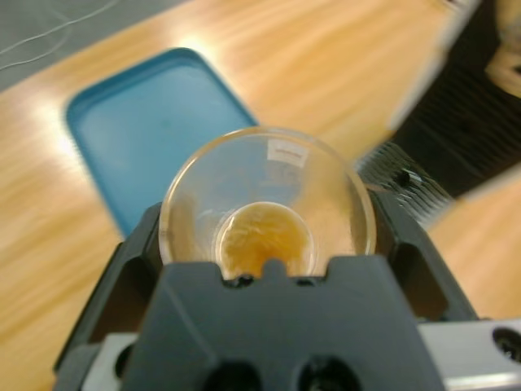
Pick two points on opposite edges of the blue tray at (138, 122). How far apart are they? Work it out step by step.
Physical span: about 17.3 cm
Edge pixels: (92, 174), (212, 70)
Span in the image = sqrt((212 - 92)^2 + (174 - 70)^2) = 159 px
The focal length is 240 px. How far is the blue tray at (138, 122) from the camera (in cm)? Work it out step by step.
Distance = focal length * physical span / span in the image = 240 * 17.3 / 159 = 26.1 cm
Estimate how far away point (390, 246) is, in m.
0.083
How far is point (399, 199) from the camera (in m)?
0.215
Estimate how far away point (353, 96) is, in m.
0.282
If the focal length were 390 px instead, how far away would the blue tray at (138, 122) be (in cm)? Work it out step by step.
Distance = focal length * physical span / span in the image = 390 * 17.3 / 159 = 42.4 cm
